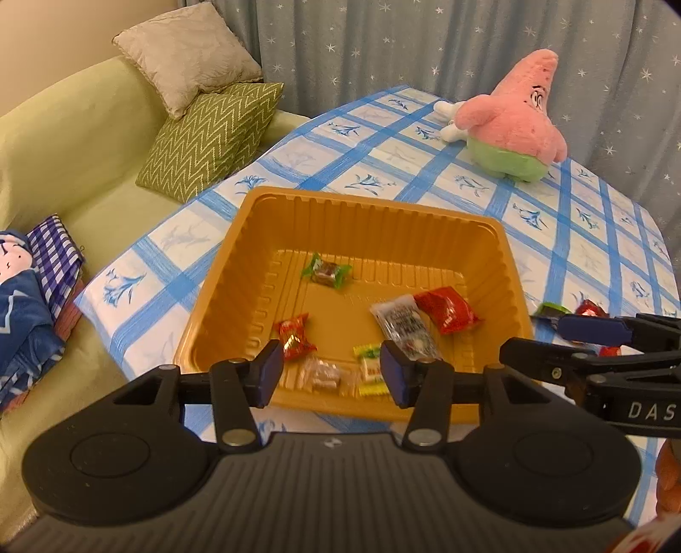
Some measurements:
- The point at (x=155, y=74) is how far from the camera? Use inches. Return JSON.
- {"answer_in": 30.4}
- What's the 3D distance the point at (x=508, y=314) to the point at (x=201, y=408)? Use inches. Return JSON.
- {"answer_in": 11.0}
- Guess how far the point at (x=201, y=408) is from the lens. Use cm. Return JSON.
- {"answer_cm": 23.7}
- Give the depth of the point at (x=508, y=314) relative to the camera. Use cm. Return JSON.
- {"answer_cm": 25.0}
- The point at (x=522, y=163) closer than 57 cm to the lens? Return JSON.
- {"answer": true}
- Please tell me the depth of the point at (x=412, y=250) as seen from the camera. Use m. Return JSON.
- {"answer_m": 0.337}
